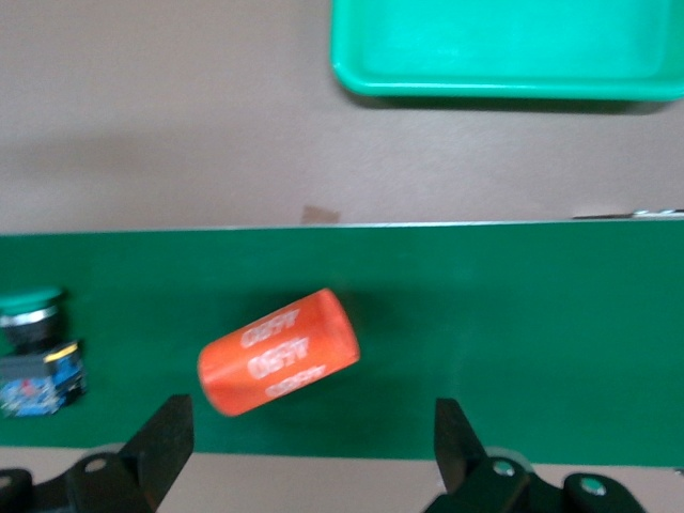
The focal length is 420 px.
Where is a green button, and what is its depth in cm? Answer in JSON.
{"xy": [33, 362], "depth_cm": 25.3}
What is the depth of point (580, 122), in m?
0.30
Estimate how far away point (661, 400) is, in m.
0.24
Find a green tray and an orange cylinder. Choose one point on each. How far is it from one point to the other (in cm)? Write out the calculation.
Green tray: at (503, 55), depth ≈ 29.7 cm
Orange cylinder: at (279, 350), depth ≈ 19.5 cm
Offset across the image ≈ 24.0 cm
Depth offset = 29.7 − 19.5 = 10.2 cm
Total distance = √(offset across the image² + depth offset²) = √(24.0² + 10.2²) = 26.1 cm
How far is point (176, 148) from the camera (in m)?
0.33
